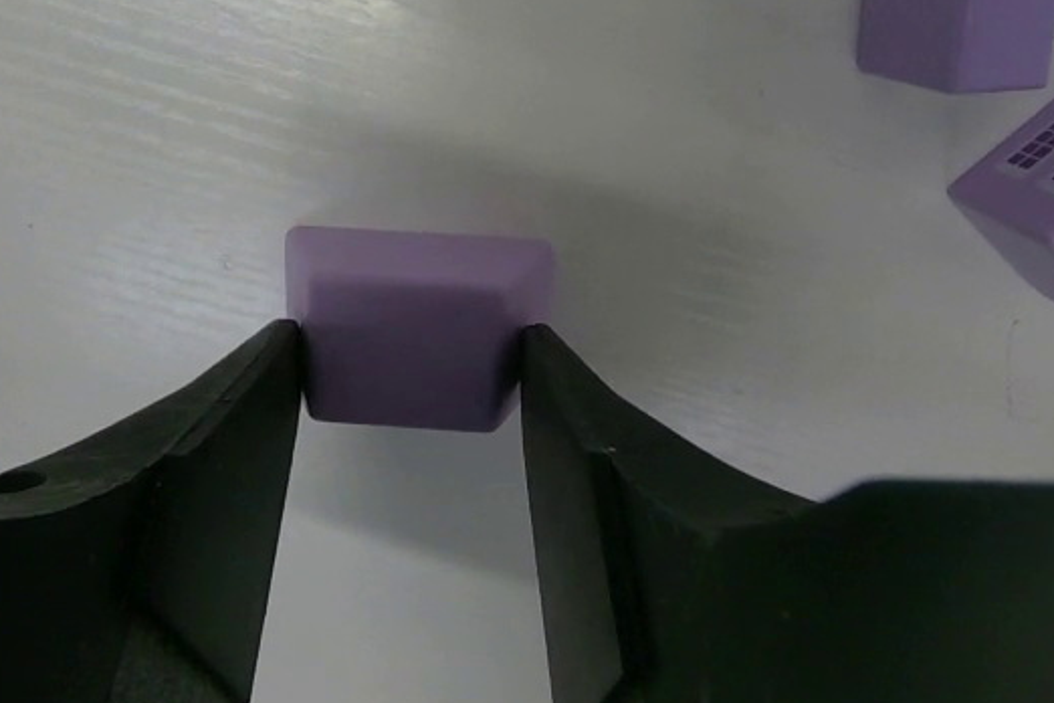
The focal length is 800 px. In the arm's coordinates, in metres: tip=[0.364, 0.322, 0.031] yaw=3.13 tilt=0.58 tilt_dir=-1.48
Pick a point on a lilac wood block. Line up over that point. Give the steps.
Lilac wood block: at (418, 297)
Spot straight below the gripper: (408, 342)
Offset right in the image ≈ 0.003 m
Offset up in the image ≈ 0.012 m
Image right, in the arm's axes = (cos(yaw), sin(yaw)) = (cos(3.13), sin(3.13)) = (-1.000, 0.012)
Image up, in the arm's axes = (-sin(yaw), cos(yaw)) = (-0.012, -1.000)
Move = offset right · image right + offset up · image up = 0.003 · (-1.000, 0.012) + 0.012 · (-0.012, -1.000) = (-0.003, -0.012) m
Target = tip + move = (0.364, 0.322) + (-0.003, -0.012) = (0.361, 0.310) m
Distance to move = √((-0.003)² + (-0.012)²) = 0.012 m
Lined up already (within 0.02 m)? 0.012 < 0.02, so yes
